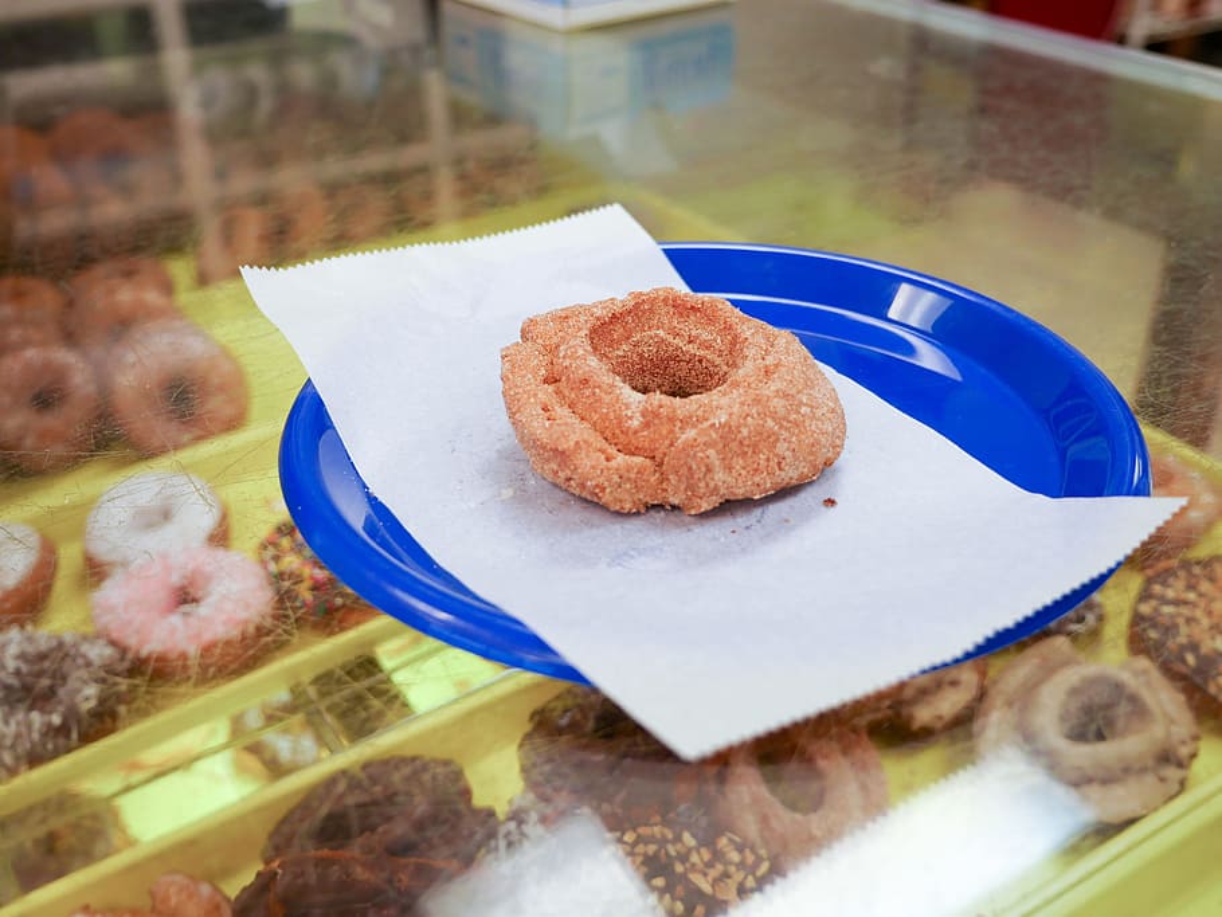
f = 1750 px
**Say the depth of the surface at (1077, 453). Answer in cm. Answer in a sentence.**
The z-distance from the camera to the surface at (1077, 453) is 45.7cm.

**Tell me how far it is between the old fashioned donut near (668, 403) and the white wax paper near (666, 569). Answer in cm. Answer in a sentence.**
Going straight from the old fashioned donut near (668, 403) to the white wax paper near (666, 569) covers 4.8cm.

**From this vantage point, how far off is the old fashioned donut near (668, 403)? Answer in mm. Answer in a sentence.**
In camera coordinates, the old fashioned donut near (668, 403) has a depth of 450mm.

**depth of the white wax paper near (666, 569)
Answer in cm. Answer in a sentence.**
The range from the camera to the white wax paper near (666, 569) is 42.4cm.

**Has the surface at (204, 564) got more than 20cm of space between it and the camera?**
Yes

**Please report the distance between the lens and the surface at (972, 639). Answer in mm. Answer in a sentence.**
From the lens, the surface at (972, 639) is about 381mm away.

